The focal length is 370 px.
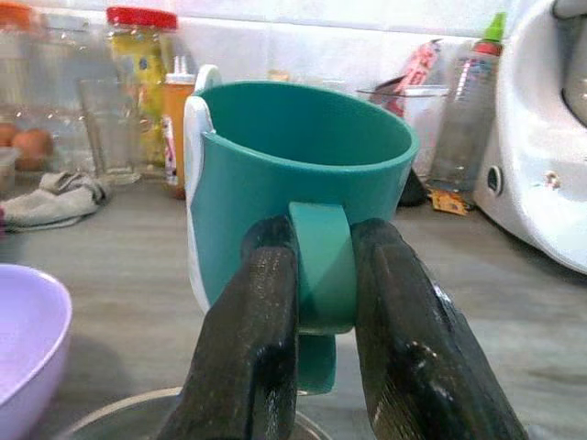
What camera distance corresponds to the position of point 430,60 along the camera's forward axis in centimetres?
56.8

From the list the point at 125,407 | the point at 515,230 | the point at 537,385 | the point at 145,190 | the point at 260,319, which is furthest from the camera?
the point at 145,190

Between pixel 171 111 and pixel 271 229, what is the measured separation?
429 millimetres

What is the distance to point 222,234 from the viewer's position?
122 millimetres

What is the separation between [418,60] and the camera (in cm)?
57.5

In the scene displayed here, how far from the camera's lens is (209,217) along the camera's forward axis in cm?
12.4

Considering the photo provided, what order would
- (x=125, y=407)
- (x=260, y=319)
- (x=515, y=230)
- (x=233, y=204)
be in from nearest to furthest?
(x=260, y=319), (x=233, y=204), (x=125, y=407), (x=515, y=230)

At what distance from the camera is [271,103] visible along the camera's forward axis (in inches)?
6.79

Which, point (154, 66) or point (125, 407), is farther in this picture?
point (154, 66)

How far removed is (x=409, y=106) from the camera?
1.794ft

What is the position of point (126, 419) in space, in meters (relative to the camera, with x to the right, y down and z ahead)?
(-0.079, 0.096, 0.176)

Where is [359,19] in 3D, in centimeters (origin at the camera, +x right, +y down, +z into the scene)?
(10.3, -31.4, 59.6)

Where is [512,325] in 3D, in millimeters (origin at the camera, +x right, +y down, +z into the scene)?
(179, 90, 306)

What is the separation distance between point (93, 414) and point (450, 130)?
1.858 feet

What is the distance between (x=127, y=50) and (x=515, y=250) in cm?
59.8

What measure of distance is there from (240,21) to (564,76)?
462mm

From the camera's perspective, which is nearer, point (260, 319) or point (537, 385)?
point (260, 319)

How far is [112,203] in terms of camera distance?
48.6 cm

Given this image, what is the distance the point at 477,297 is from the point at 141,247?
0.331m

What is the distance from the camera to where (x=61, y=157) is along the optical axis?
574 mm

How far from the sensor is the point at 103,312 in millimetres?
288

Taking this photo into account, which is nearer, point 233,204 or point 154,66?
point 233,204

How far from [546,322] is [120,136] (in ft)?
1.871
